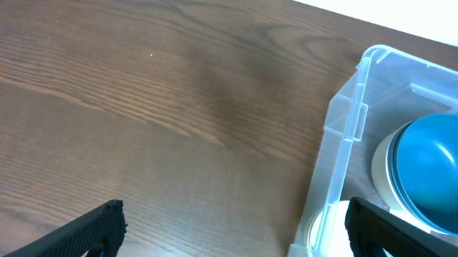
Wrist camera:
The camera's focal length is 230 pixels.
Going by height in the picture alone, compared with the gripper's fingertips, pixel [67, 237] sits lower.
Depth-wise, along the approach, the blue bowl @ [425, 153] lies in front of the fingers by 25.4 centimetres.
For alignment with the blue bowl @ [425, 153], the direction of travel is right.
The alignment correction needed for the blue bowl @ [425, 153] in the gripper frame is 32.3 centimetres right and 13.1 centimetres down.
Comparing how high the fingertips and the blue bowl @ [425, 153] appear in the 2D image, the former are lower.
